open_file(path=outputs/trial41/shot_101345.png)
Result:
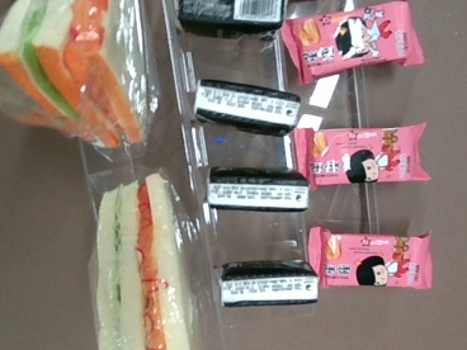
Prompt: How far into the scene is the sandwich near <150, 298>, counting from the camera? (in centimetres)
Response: 28

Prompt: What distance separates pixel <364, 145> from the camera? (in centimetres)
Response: 43

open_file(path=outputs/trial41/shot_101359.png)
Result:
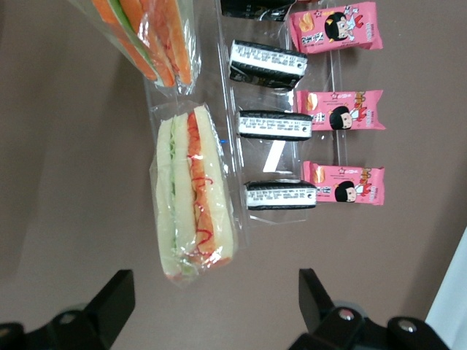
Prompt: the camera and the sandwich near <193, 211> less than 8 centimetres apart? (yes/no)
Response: No.

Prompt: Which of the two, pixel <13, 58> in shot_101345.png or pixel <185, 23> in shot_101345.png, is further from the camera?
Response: pixel <185, 23> in shot_101345.png

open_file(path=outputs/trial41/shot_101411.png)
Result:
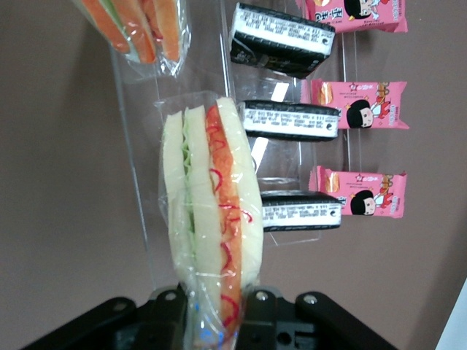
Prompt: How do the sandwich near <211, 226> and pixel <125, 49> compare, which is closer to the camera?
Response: sandwich near <211, 226>

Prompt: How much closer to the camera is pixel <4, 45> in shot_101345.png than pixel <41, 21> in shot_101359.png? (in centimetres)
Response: 15

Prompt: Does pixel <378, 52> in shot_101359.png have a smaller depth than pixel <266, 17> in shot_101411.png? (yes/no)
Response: No.

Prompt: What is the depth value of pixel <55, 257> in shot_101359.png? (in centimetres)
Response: 43

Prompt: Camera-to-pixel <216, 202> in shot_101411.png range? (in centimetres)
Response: 12

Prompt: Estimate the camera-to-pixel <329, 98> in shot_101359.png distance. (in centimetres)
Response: 35

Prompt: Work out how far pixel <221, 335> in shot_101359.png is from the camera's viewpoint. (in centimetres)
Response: 46

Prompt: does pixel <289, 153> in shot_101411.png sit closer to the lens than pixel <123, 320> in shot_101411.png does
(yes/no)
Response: No.

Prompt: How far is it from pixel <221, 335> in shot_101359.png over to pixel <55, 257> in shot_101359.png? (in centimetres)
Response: 29

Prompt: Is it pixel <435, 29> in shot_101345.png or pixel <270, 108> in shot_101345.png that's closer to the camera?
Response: pixel <270, 108> in shot_101345.png

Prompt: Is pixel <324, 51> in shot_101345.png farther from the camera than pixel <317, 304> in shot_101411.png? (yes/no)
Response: Yes.

